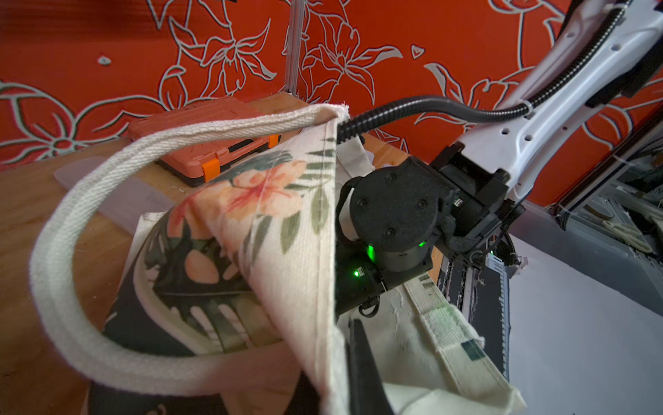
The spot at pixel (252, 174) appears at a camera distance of 10.9 cm.
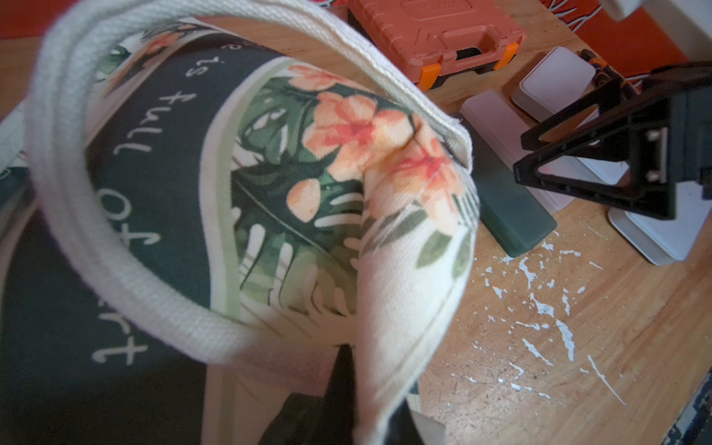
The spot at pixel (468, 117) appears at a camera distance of 38.0 cm.
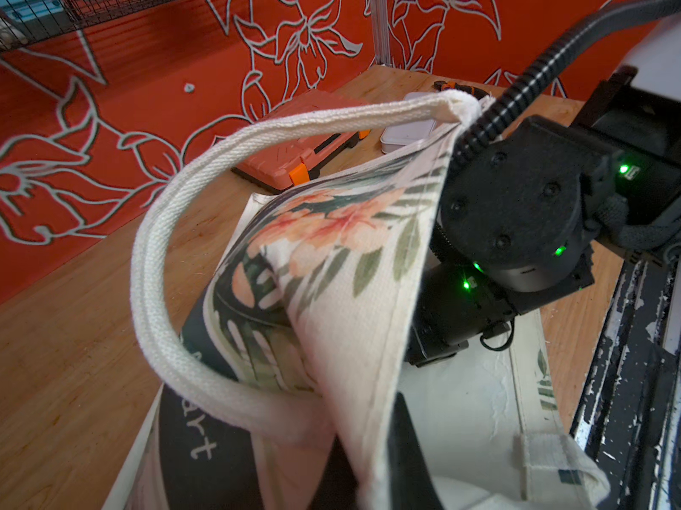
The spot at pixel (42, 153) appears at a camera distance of 48.8 cm.
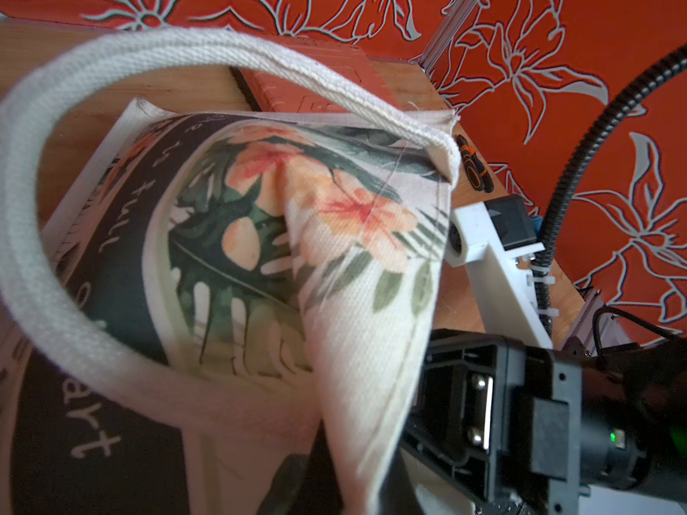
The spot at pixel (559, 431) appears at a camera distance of 12.8 cm.
